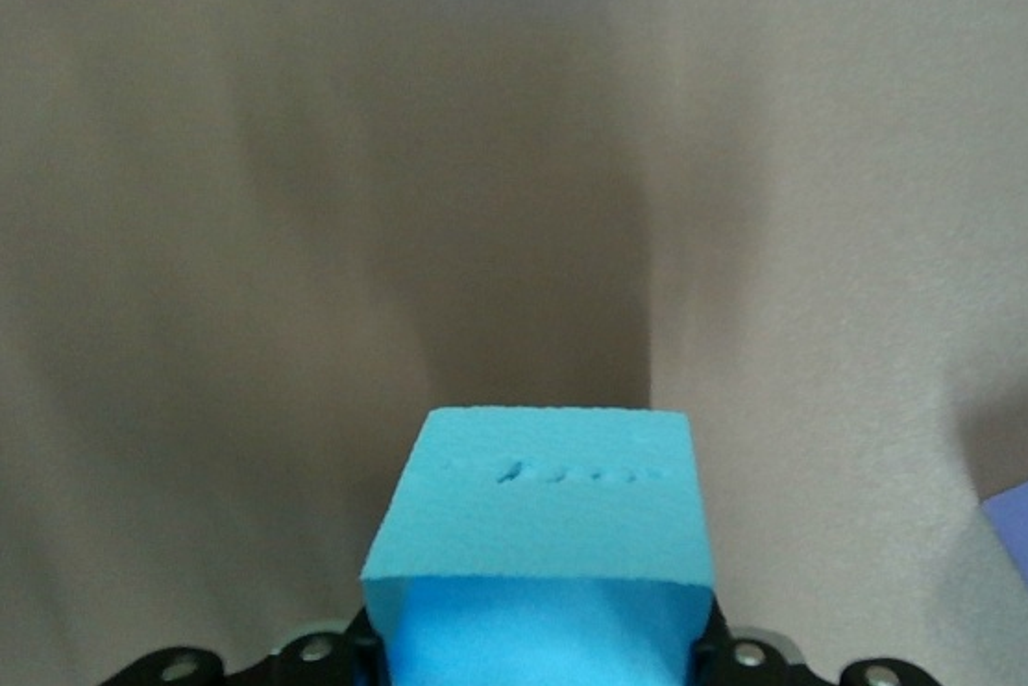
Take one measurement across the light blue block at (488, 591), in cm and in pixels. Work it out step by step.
Physical size ~ 5.7 cm
Edges: (365, 591), (710, 591)
Apparent size = 710 - 365 = 345 px
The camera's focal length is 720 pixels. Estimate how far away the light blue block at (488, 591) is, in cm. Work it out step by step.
Distance from the camera = focal length * physical size / apparent size = 720 * 5.7 / 345 = 11.9 cm
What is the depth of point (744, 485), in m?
0.212
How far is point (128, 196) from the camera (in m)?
0.224
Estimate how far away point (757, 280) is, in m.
0.193
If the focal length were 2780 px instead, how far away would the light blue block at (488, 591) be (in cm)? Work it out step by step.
Distance from the camera = focal length * physical size / apparent size = 2780 * 5.7 / 345 = 45.9 cm
